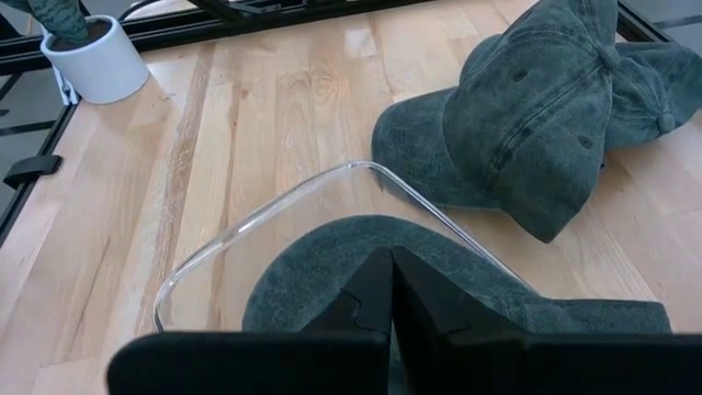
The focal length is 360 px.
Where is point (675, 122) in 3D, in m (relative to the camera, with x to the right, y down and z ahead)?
(0.268, -0.064, 0.292)

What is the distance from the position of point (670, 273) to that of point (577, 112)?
15.6 cm

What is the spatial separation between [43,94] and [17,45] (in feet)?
0.448

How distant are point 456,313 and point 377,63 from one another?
0.451 m

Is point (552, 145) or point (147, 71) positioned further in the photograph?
point (147, 71)

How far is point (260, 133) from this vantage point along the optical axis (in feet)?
1.352

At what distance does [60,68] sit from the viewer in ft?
1.473

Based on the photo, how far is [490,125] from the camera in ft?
0.804

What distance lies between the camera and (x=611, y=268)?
27.5cm

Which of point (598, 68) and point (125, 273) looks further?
point (125, 273)

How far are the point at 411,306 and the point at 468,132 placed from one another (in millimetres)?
218

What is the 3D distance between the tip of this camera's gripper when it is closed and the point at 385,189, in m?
0.237

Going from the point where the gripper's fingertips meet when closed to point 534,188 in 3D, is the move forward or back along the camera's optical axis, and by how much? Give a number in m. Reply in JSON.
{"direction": "forward", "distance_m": 0.122}

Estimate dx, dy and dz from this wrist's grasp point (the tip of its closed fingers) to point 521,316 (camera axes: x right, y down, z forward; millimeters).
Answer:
(61, 31, 41)

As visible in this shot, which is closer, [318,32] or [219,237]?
[219,237]

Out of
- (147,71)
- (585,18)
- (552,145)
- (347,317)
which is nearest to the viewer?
(347,317)

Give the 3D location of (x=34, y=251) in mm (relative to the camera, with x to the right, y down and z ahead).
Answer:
(-313, 51, 345)

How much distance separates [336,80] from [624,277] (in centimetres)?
36.4

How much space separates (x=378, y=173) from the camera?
0.350 m

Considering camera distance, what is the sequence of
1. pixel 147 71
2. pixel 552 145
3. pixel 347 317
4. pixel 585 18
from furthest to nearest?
pixel 147 71 > pixel 585 18 > pixel 552 145 > pixel 347 317

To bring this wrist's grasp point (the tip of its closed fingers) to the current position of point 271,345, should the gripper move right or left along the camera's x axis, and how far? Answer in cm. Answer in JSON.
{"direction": "left", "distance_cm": 1.9}

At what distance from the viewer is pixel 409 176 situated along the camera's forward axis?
0.322 m

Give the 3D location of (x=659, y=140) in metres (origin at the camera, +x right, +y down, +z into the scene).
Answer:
(0.299, -0.057, 0.342)

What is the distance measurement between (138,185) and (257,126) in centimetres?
14.4

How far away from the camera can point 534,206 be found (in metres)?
0.238

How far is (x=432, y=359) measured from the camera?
0.064 meters

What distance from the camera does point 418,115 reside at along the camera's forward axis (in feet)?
1.090
